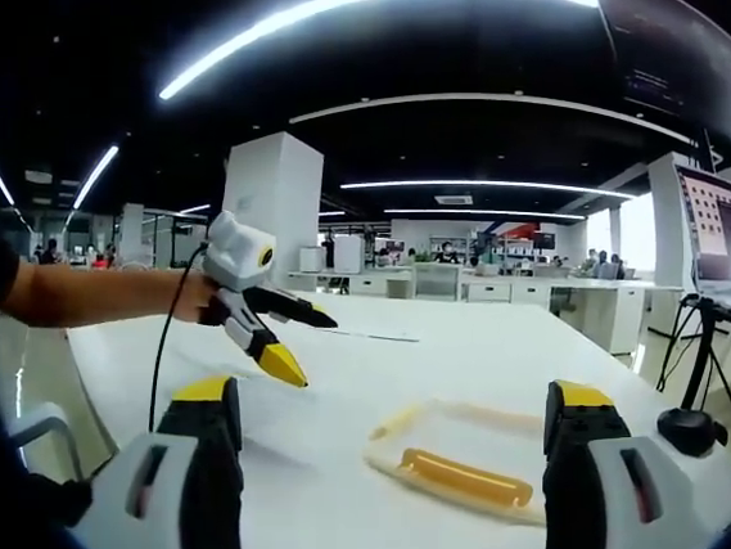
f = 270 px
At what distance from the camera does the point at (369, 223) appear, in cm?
538.0 cm.
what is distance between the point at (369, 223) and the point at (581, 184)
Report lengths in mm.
4414 mm.
